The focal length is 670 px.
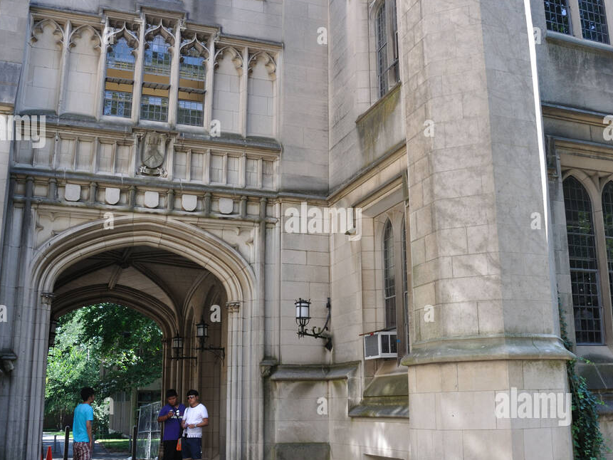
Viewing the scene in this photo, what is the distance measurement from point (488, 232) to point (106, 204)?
7.69 metres

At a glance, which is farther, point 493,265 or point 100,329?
point 100,329

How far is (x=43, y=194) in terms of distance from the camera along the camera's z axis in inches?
495

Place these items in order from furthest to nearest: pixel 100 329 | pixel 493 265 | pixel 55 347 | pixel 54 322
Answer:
1. pixel 55 347
2. pixel 100 329
3. pixel 54 322
4. pixel 493 265

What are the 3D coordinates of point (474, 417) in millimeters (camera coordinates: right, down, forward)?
(1982, 2213, 7744)

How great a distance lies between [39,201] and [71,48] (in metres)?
3.36

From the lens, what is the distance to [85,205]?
1275 cm

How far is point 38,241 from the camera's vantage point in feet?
40.7

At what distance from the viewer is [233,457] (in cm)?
1279

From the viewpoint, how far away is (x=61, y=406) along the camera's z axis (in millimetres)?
39664

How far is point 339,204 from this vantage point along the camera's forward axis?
544 inches

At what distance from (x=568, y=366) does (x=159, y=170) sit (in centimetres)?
845

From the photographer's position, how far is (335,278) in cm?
1365

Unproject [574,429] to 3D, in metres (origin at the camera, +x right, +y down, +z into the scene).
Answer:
(3.43, 2.54, 8.36)

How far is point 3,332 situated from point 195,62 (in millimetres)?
6698

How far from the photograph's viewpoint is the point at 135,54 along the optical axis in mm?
14007

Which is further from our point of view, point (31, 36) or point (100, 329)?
point (100, 329)

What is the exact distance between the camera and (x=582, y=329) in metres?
10.4

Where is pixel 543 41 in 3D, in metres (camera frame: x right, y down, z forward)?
(3.86, -3.06, 10.88)

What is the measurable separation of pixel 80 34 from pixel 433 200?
880 cm

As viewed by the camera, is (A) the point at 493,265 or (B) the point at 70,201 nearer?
(A) the point at 493,265

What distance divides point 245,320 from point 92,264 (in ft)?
20.6

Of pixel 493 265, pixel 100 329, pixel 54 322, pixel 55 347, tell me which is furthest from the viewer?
pixel 55 347
